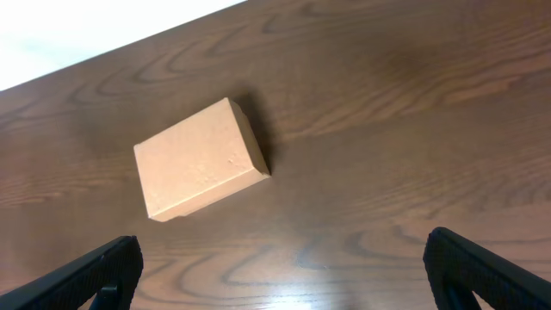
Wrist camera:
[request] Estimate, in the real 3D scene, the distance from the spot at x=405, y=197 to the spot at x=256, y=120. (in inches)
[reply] 11.9 inches.
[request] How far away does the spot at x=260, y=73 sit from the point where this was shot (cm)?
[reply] 57.9 centimeters.
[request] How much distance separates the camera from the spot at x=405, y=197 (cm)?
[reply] 45.4 centimeters.
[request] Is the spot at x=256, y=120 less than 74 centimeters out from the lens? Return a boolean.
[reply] True
